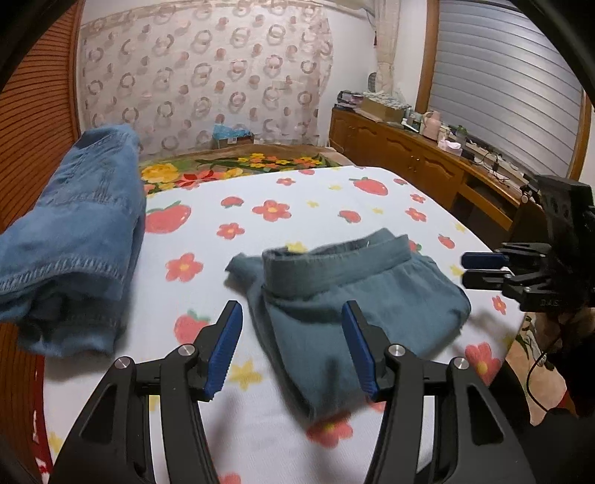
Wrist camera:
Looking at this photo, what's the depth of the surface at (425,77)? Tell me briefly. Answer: Somewhere near 4.3 feet.
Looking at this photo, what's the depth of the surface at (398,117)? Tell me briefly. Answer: Somewhere near 5.0 feet.
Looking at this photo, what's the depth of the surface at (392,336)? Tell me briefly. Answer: Somewhere near 0.5 feet.
